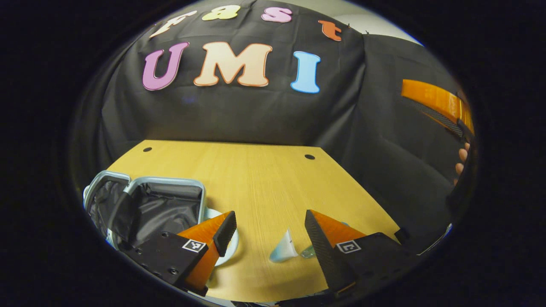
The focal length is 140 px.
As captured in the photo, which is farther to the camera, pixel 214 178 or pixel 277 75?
pixel 277 75

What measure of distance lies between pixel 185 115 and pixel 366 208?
2.852ft

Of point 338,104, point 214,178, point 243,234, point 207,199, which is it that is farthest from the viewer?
point 338,104

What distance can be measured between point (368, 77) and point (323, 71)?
0.308 metres

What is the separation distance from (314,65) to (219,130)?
2.063 ft

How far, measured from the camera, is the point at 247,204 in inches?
12.94

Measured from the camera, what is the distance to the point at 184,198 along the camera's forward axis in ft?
0.891

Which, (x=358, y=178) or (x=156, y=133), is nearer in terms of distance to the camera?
(x=156, y=133)

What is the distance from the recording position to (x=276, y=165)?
0.538m

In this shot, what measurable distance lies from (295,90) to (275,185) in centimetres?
51.8

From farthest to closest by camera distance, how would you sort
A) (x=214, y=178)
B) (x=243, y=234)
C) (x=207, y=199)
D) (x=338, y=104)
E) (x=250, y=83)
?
(x=338, y=104), (x=250, y=83), (x=214, y=178), (x=207, y=199), (x=243, y=234)

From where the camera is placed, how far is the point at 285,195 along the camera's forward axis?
380mm

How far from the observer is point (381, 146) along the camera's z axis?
614 mm

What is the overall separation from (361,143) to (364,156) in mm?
95

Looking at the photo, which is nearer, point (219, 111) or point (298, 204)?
point (298, 204)

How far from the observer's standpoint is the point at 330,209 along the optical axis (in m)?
0.341

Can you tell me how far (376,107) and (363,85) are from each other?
0.182 metres

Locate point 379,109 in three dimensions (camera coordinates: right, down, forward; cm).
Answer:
(62.7, -31.1, 56.8)

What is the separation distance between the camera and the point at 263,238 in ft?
0.790

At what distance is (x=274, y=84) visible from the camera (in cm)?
56.2

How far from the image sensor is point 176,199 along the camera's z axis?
267 millimetres

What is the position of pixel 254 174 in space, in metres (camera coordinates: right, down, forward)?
(-0.062, 0.068, 0.461)

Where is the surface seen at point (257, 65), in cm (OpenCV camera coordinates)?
(-6.6, -47.2, 48.5)
